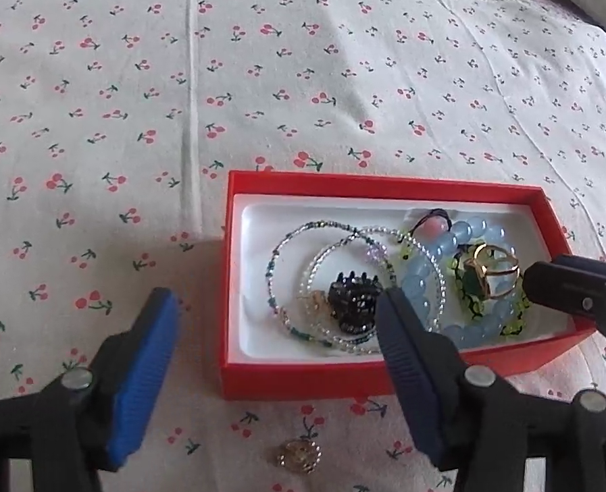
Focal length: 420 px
Tell me the distance between the cherry-print bedsheet at <23, 147> and the small gold charm at <300, 455>. Measure in cm.
Answer:
25.3 centimeters
Between the surface at <567, 152> and the small gold charm at <300, 455>, which is further from where the shot was taken?
Answer:
The surface at <567, 152>
distance from camera to the cherry-print bedsheet at <23, 147>? Measure in cm.
Answer:
22.9 centimeters
